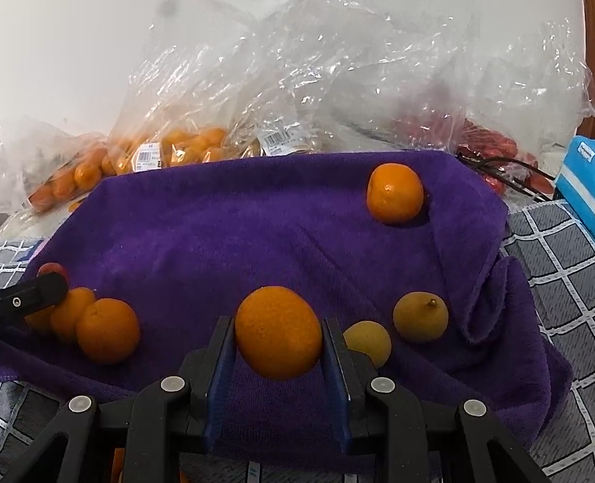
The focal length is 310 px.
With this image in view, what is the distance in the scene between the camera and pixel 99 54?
321mm

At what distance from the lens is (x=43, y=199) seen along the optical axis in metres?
0.31

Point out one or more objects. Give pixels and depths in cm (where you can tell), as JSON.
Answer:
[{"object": "lone orange", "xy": [395, 193], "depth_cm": 19.7}, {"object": "grey checked blanket", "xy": [579, 384]}, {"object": "purple towel", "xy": [262, 231], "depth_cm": 22.4}]

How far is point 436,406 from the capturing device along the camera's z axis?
0.07 m

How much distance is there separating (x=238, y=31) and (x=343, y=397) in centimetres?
34.2

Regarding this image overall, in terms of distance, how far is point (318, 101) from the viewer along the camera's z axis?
0.806 feet

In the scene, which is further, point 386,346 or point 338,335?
point 386,346

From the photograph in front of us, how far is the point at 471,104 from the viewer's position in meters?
0.28

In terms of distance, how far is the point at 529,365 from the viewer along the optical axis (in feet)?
0.32

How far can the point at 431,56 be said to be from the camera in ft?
0.61

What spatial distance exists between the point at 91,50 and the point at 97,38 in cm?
2.2

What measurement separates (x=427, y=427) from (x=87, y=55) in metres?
0.54

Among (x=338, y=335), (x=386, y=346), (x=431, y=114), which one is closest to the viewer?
(x=338, y=335)

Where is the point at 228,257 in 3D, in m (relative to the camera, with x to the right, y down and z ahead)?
(-0.047, 0.011, 0.210)

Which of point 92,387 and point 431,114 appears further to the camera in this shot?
point 431,114

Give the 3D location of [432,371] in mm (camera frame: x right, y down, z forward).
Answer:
(64, 60, 127)

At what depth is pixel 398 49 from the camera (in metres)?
0.19

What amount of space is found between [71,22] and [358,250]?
502 mm
